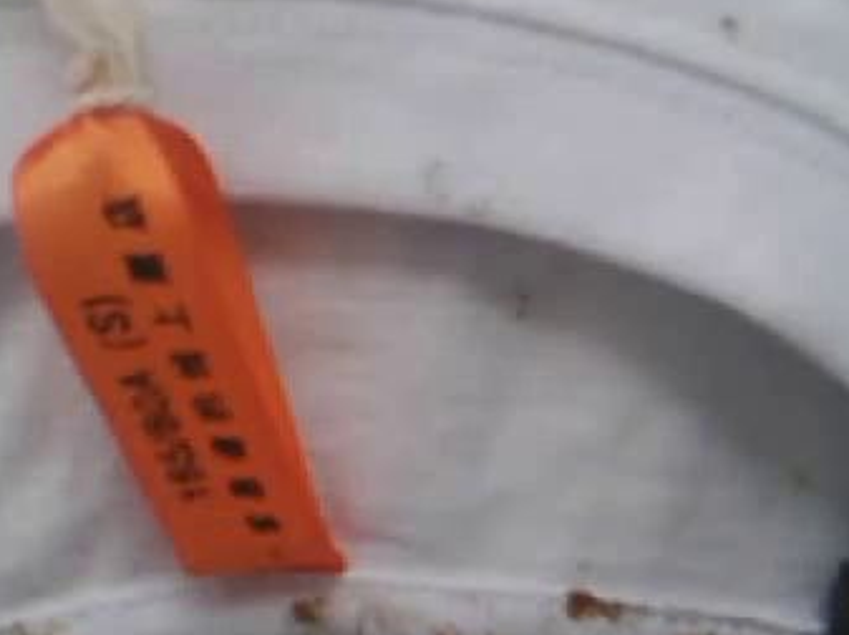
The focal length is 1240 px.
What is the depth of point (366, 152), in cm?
10.3
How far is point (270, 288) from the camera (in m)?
0.109
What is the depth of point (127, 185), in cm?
9.2
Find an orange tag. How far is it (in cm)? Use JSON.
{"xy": [129, 248], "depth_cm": 9.3}
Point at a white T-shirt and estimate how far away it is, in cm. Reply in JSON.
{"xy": [668, 124], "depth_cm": 10.4}
